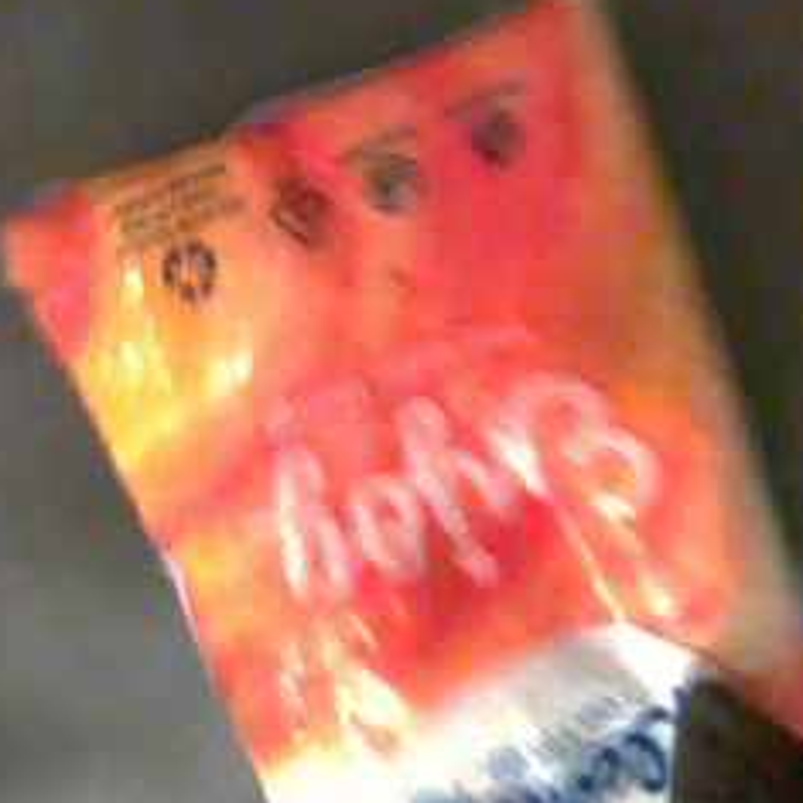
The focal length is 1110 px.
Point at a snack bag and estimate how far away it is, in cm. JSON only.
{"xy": [370, 309], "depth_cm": 8.3}
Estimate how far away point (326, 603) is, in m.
0.09
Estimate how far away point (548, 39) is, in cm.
8.0
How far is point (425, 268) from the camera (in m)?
0.08
